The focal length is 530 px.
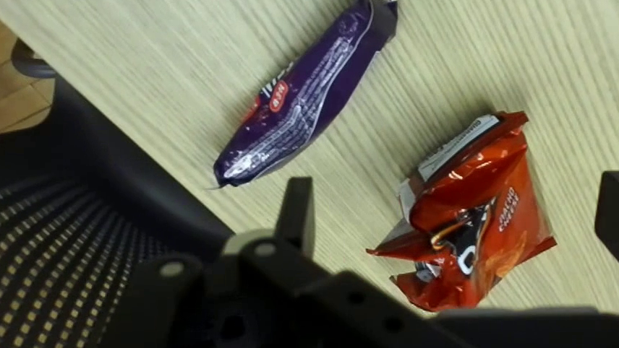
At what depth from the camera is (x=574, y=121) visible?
30.2 centimetres

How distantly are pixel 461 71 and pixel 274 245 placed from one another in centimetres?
20.0

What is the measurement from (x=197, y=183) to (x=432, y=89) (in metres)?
0.15

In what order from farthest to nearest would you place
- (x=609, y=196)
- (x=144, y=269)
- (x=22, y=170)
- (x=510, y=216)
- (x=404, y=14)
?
(x=22, y=170), (x=510, y=216), (x=404, y=14), (x=609, y=196), (x=144, y=269)

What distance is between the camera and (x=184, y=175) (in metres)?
0.33

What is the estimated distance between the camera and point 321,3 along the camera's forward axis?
26.1 centimetres

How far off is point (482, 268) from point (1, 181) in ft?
1.16

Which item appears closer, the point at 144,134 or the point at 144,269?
the point at 144,269

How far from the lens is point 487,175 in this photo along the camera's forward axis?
10.80 inches

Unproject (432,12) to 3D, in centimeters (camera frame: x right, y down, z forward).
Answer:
(6.2, -8.2, 26.1)

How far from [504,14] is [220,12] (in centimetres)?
14.5

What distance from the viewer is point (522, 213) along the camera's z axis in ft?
1.00

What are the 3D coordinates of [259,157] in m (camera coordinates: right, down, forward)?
(-0.025, -0.009, 0.277)

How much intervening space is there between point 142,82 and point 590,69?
24.7 cm

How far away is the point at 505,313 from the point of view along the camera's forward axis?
0.10 m

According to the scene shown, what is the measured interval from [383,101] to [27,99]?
999 mm

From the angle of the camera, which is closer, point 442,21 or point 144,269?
point 144,269

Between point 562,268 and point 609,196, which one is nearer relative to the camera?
point 609,196

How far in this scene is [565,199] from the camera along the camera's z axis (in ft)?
1.12

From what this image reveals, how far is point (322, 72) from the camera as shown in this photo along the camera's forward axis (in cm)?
25.2

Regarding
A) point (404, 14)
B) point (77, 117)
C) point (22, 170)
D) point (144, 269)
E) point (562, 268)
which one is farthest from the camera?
point (77, 117)

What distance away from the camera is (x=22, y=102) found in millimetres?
1097

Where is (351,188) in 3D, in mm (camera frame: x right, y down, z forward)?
(27, 9, 338)
